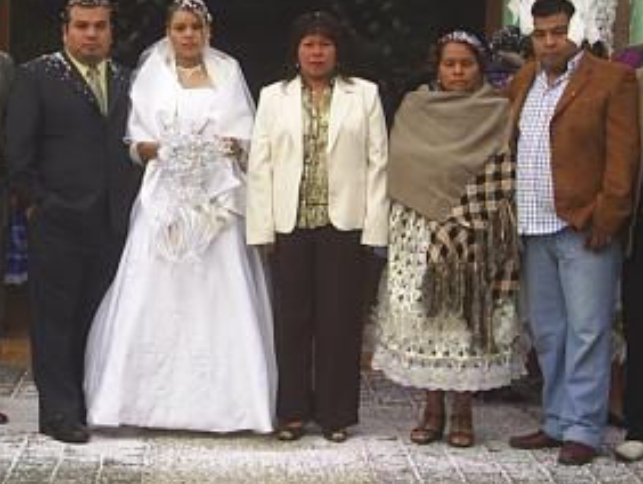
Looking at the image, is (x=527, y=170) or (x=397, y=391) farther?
(x=397, y=391)

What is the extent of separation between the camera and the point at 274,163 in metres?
6.56

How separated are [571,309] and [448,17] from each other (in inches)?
129

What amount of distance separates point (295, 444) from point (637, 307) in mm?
1448

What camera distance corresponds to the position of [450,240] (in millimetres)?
6324

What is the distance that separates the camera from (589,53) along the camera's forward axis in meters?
6.32

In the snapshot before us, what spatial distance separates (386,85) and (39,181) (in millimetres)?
2942

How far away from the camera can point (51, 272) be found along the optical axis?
256 inches

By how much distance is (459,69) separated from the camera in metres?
6.42

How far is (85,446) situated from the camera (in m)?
6.32

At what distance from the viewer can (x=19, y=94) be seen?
6450 millimetres

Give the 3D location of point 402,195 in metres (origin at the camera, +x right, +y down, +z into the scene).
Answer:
(0.32, -0.19, 6.43)

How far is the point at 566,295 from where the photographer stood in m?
6.35

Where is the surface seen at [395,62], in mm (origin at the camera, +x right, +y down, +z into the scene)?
(409, -992, 8949)

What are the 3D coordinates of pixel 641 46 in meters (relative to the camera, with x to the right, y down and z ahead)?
(1.41, -0.86, 7.23)

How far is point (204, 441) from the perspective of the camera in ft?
21.3

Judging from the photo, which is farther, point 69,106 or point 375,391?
point 375,391

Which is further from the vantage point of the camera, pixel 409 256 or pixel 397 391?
pixel 397 391

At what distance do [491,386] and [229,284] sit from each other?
1167 millimetres

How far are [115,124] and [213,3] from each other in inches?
117

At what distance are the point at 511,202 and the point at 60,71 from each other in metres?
1.90
